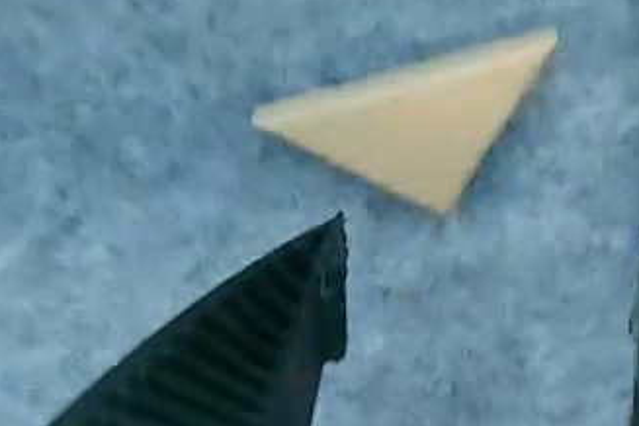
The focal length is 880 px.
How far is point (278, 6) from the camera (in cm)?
14.0
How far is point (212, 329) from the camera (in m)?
0.101
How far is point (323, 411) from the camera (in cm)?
16.5
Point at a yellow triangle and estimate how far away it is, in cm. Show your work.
Location: (413, 129)
Edges: (401, 68), (441, 212)
Size in the image = sqrt((441 - 401)**2 + (212 - 68)**2) = 149 px
Actual size ~ 2.5 cm
Depth = focal length * actual size / size in the image = 880 * 2.5 / 149 = 14.8 cm
